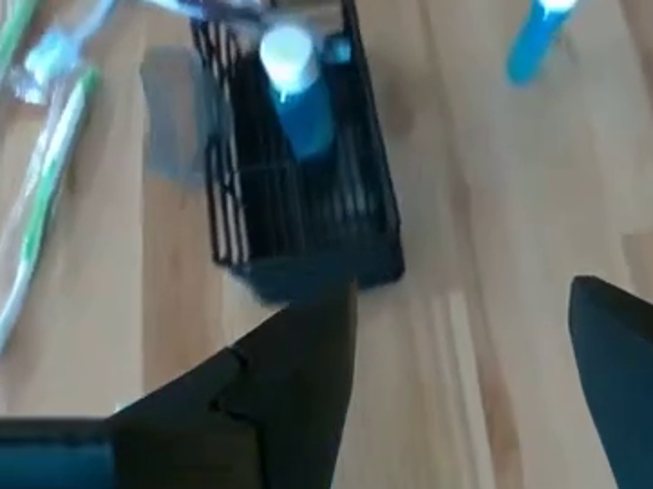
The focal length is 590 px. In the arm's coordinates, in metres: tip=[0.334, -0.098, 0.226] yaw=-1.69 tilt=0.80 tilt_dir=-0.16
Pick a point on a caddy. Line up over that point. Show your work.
Caddy: pixel (293, 149)
Going straight down, the gripper lands at: (414, 427)
Offset right in the image ≈ -0.068 m
Offset up in the image ≈ 0.141 m
Image right, in the arm's axes = (cos(yaw), sin(yaw)) = (cos(-1.69), sin(-1.69)) = (-0.119, -0.993)
Image up, in the arm's axes = (-sin(yaw), cos(yaw)) = (0.993, -0.119)
Move = offset right · image right + offset up · image up = -0.068 · (-0.119, -0.993) + 0.141 · (0.993, -0.119) = (0.148, 0.051) m
Target = tip + move = (0.334, -0.098) + (0.148, 0.051) = (0.482, -0.047) m
Length of the move = √(0.148² + 0.051²) = 0.157 m
Lined up already (within 0.02 m)? 0.157 ≥ 0.02, so no
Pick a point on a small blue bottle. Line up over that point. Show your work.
Small blue bottle: pixel (293, 80)
Going straight down, the gripper lands at: (414, 427)
Offset right in the image ≈ -0.057 m
Offset up in the image ≈ 0.132 m
Image right, in the arm's axes = (cos(yaw), sin(yaw)) = (cos(-1.69), sin(-1.69)) = (-0.119, -0.993)
Image up, in the arm's axes = (-sin(yaw), cos(yaw)) = (0.993, -0.119)
Move = offset right · image right + offset up · image up = -0.057 · (-0.119, -0.993) + 0.132 · (0.993, -0.119) = (0.138, 0.041) m
Target = tip + move = (0.334, -0.098) + (0.138, 0.041) = (0.472, -0.057) m
Length of the move = √(0.138² + 0.041²) = 0.144 m
Lined up already (within 0.02 m)? 0.144 ≥ 0.02, so no
